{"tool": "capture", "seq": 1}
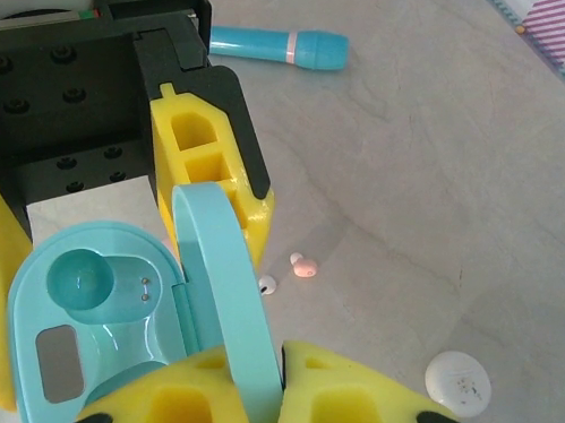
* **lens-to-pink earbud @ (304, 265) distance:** 40.7 centimetres
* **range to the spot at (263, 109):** 50.9 centimetres
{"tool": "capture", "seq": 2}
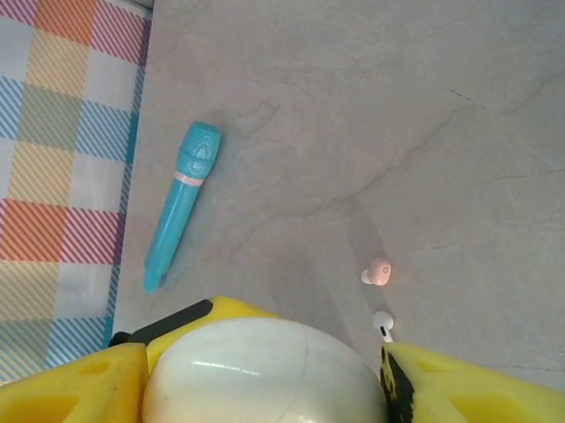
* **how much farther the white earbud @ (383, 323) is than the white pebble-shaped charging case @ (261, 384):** 26.5 centimetres
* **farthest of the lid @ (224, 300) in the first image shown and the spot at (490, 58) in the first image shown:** The spot at (490, 58) in the first image shown
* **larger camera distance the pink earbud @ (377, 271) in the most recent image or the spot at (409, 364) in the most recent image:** The pink earbud @ (377, 271) in the most recent image
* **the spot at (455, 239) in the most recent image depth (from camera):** 32.4 centimetres
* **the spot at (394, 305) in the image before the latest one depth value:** 40.6 centimetres
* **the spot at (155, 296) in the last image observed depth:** 59.8 centimetres
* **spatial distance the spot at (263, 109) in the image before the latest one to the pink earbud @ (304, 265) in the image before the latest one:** 19.9 centimetres
